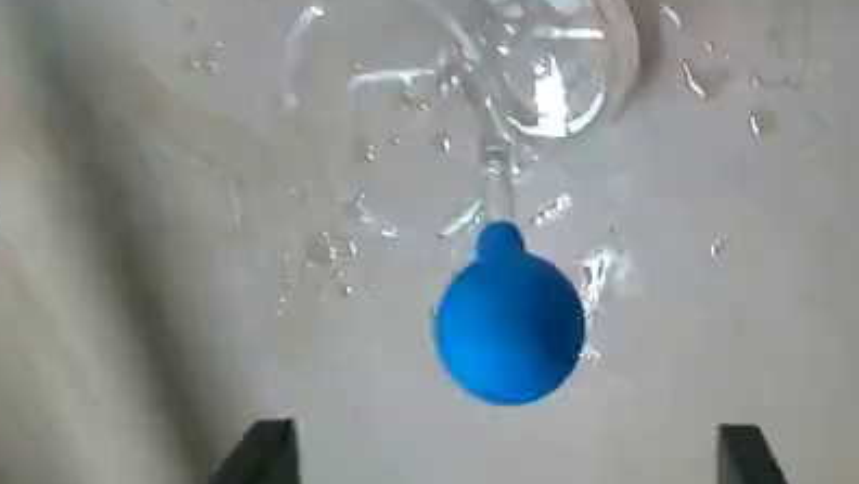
<question>Quick check: fingertips to the blue bulb at pixel (508,317), along the approach axis, how far?</question>
<answer>Estimated 2.0 centimeters.</answer>
<question>Shift needed to aim at the blue bulb at pixel (508,317), excluding any forward motion?</question>
<answer>Go 0.2 centimeters left and 1.8 centimeters up.</answer>
